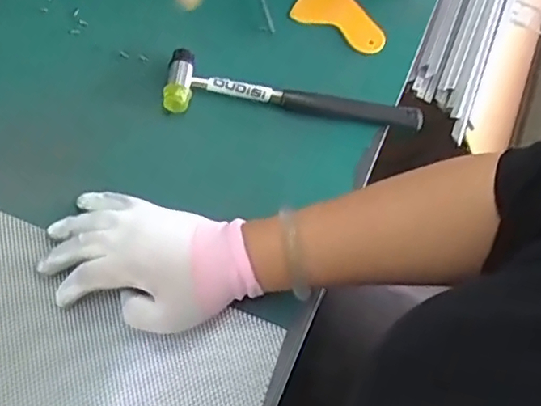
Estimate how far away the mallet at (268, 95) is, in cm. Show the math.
Edges: (168, 64), (418, 130)
Physical size: about 25.2 cm
Size in pixels = sqrt((418 - 168)^2 + (130 - 64)^2) = 259 px
Focal length: about 620 px
Distance from the camera = focal length * physical size / size in pixels = 620 * 25.2 / 259 = 60.3 cm
